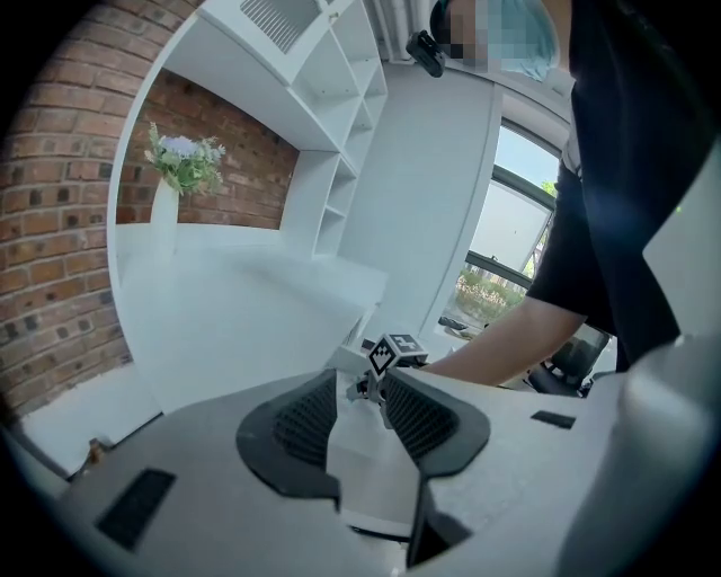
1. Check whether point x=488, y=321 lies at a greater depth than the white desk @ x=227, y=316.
Yep.
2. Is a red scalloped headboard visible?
Nope.
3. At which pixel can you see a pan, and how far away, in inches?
There isn't a pan in this view.
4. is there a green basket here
Nope.
